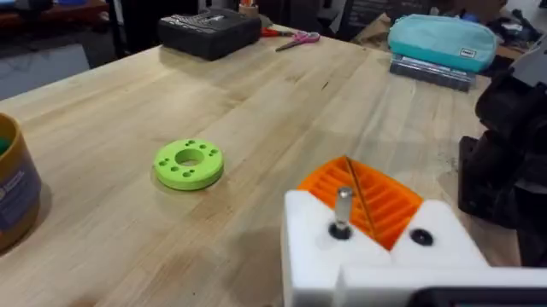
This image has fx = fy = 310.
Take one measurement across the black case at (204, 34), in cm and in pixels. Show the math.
Physical size ≈ 26.3 cm
Edges: (158, 34), (260, 34)
Size in the image = 260 - 158 = 102 px
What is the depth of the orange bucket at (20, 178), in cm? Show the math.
Physical size ≈ 10.7 cm
Edges: (20, 129), (20, 237)
Size in the image = 237 - 129 = 108 px
Distance = focal length * physical size / size in the image = 310 * 10.7 / 108 = 30.7 cm
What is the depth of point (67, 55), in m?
1.39
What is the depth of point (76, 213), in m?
0.34
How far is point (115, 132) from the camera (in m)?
0.47
